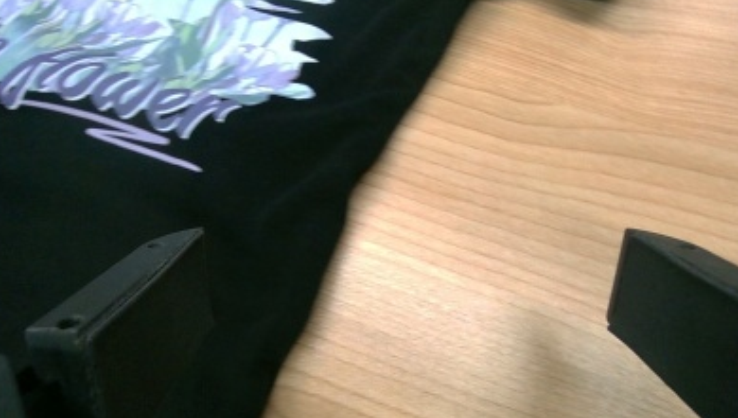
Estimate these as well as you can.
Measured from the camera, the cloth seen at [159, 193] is 14.3cm away.
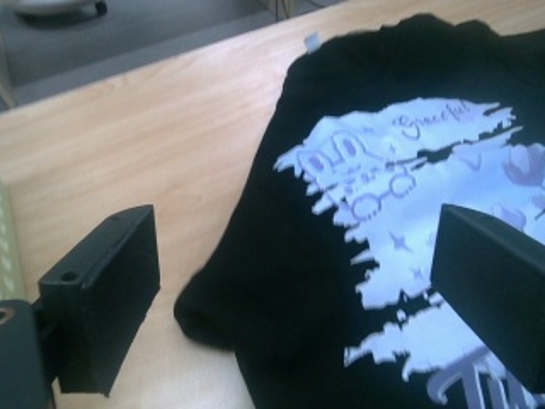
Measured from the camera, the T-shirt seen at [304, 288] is 20.9cm away.
